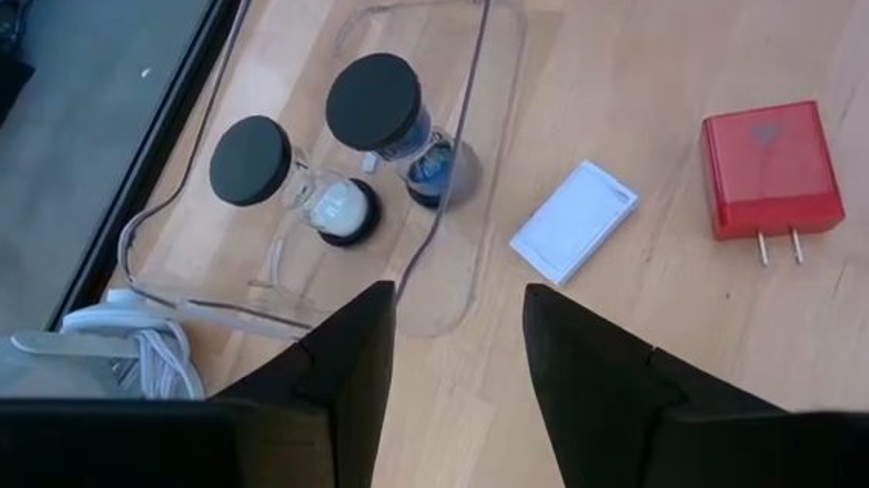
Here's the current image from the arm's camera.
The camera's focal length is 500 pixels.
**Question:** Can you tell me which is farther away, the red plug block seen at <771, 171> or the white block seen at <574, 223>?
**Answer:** white block

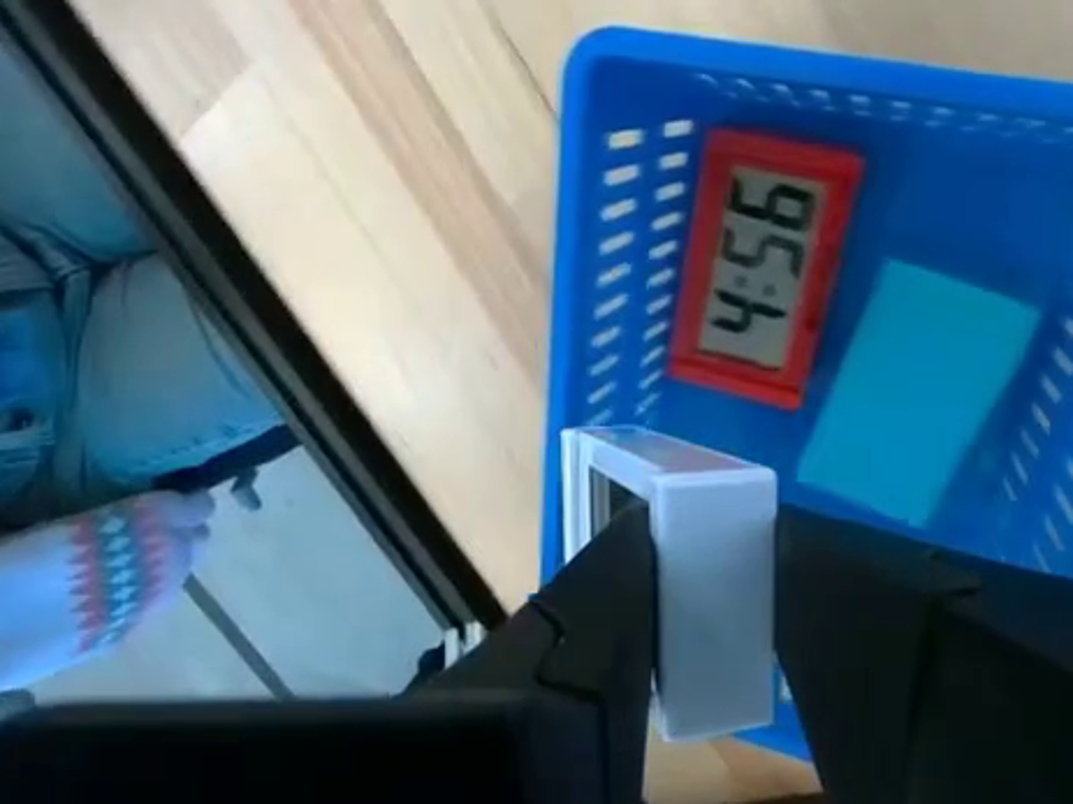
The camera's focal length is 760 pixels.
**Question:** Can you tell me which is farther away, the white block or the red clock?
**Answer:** red clock

